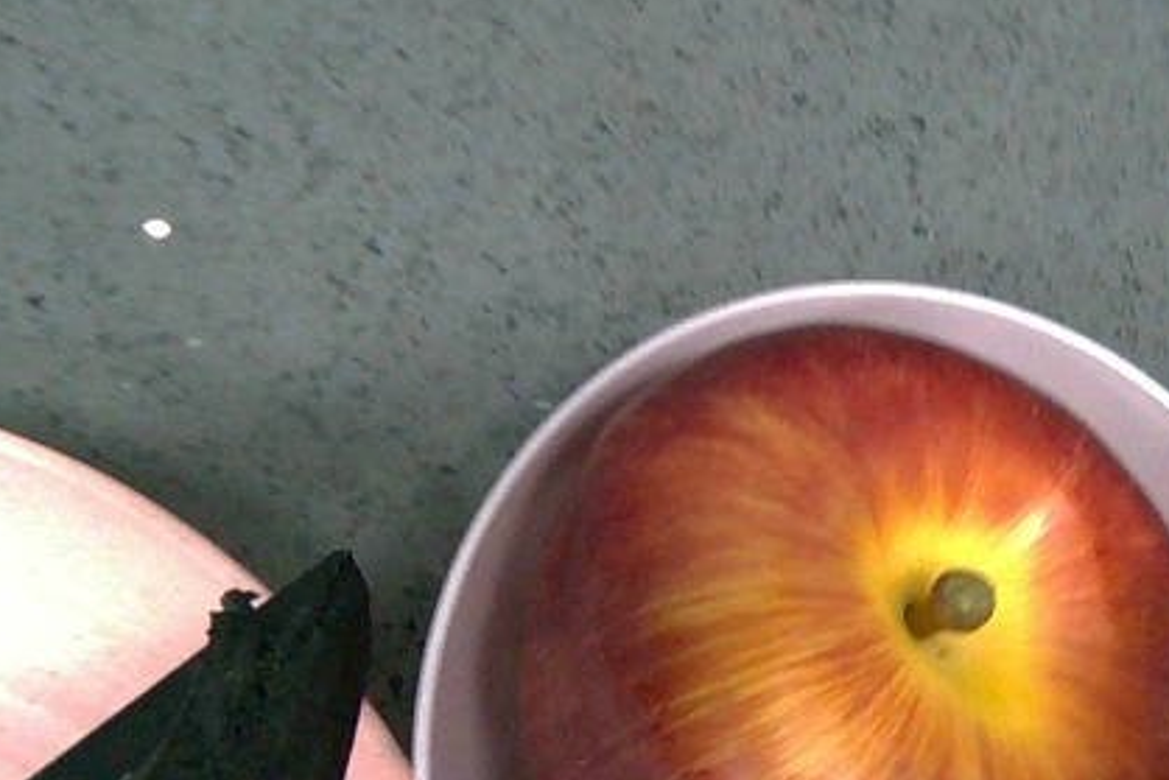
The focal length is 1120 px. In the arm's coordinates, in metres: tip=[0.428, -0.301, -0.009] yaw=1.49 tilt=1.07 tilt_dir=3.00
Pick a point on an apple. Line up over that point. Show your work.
Apple: at (868, 703)
Going straight down, the gripper lands at: (821, 608)
Offset right in the image ≈ 0.004 m
Offset up in the image ≈ -0.009 m
Image right, in the arm's axes = (cos(yaw), sin(yaw)) = (cos(1.49), sin(1.49)) = (0.081, 0.997)
Image up, in the arm's axes = (-sin(yaw), cos(yaw)) = (-0.997, 0.081)
Move = offset right × image right + offset up × image up = 0.004 × (0.081, 0.997) + (-0.009) × (-0.997, 0.081) = (0.009, 0.003) m
Target = tip + move = (0.428, -0.301) + (0.009, 0.003) = (0.437, -0.298) m
Length of the move = √(0.009² + 0.003²) = 0.009 m
Lined up already (within 0.02 m)? 0.009 < 0.02, so yes
